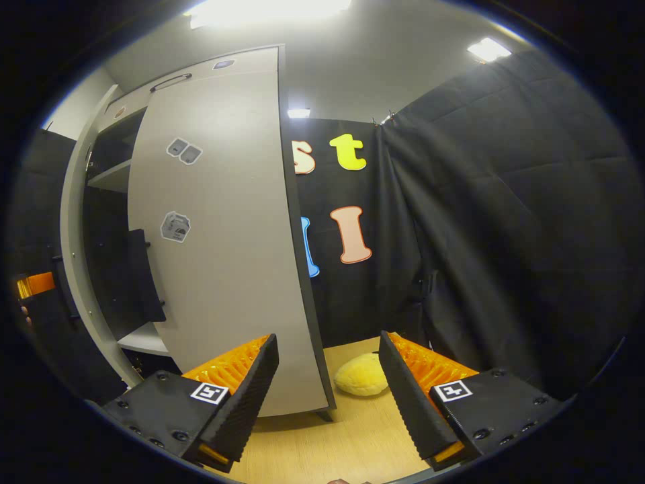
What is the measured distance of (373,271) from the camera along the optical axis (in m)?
1.042

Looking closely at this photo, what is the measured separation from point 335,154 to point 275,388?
3.646 ft

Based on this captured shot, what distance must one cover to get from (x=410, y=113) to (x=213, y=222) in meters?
1.118

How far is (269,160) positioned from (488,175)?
74.3 cm

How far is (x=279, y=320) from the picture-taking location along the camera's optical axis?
11.40 inches

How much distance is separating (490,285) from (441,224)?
370 mm

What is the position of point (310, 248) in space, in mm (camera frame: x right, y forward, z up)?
(-54, 934, -32)

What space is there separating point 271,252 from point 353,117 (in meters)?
1.268

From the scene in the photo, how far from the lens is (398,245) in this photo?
1041 mm

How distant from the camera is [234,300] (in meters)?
0.272

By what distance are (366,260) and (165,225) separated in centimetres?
91.3

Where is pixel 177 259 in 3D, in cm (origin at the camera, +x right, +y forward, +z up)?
(-20.1, 24.6, -2.5)

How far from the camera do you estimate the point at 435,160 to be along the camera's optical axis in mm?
788

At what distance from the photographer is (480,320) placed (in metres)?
0.626

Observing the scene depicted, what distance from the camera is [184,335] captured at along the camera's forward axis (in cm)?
25.0

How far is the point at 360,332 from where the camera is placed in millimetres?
999

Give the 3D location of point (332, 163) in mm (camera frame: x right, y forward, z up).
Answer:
(51, 1019, 450)

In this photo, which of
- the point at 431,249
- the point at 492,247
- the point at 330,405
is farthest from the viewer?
the point at 431,249

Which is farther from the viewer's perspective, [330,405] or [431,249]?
[431,249]

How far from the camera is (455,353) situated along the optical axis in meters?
0.718

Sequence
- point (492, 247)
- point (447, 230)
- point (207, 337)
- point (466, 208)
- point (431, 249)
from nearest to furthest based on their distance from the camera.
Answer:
point (207, 337)
point (492, 247)
point (466, 208)
point (447, 230)
point (431, 249)

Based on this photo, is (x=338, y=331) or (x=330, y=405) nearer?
(x=330, y=405)
